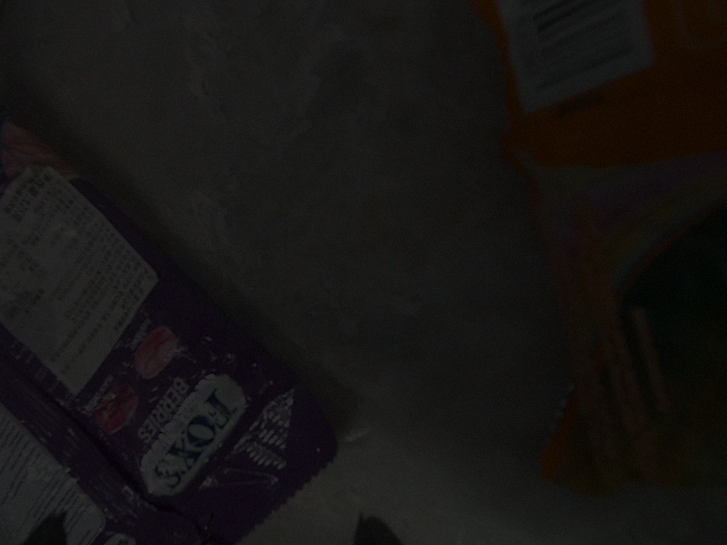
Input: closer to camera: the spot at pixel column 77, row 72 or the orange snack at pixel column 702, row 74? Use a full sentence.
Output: Between the spot at pixel column 77, row 72 and the orange snack at pixel column 702, row 74, the one closer to the camera is the orange snack at pixel column 702, row 74.
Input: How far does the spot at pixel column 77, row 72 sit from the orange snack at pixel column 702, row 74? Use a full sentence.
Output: The direct distance between the orange snack at pixel column 702, row 74 and the spot at pixel column 77, row 72 works out to 163 mm.
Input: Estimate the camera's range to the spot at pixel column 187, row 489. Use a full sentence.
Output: In camera coordinates, the spot at pixel column 187, row 489 has a depth of 137 mm.
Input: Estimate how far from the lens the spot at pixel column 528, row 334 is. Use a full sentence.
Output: By my estimate, the spot at pixel column 528, row 334 is 127 mm from the camera.
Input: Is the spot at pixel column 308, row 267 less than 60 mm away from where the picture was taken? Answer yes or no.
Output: No.
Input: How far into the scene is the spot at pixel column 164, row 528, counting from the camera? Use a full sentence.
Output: The distance from the camera to the spot at pixel column 164, row 528 is 139 mm.
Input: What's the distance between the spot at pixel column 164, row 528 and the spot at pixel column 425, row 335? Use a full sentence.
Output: The spot at pixel column 425, row 335 lies at a distance from the spot at pixel column 164, row 528 of about 100 mm.
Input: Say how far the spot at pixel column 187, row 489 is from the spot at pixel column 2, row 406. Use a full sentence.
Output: As the crow flies, the spot at pixel column 187, row 489 to the spot at pixel column 2, row 406 is 72 mm.
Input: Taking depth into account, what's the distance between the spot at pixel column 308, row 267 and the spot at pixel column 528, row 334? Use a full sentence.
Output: The distance separating the spot at pixel column 308, row 267 and the spot at pixel column 528, row 334 is roughly 55 mm.
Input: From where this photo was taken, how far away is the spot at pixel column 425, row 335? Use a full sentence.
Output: The camera is separated from the spot at pixel column 425, row 335 by 131 mm.
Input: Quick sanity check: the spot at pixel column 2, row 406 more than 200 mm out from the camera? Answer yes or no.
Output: No.
